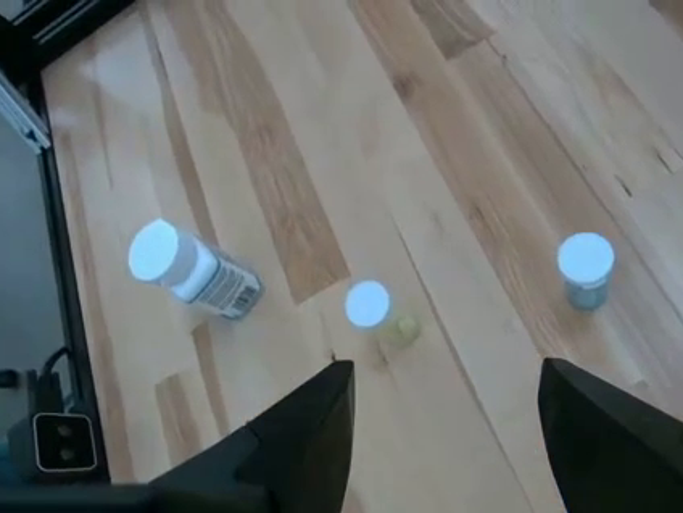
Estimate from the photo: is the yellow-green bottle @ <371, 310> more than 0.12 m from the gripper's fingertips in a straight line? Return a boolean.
true
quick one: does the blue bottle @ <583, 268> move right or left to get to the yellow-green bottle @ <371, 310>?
left
